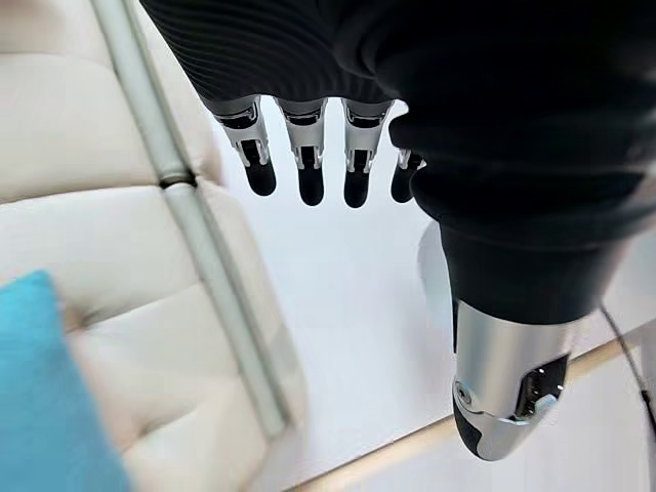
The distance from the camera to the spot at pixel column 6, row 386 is 29.4 centimeters.
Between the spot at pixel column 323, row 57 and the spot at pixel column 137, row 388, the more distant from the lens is the spot at pixel column 137, row 388.
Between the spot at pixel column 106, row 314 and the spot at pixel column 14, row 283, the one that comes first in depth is the spot at pixel column 14, row 283.
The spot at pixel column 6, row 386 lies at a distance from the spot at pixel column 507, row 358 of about 41.9 centimeters.
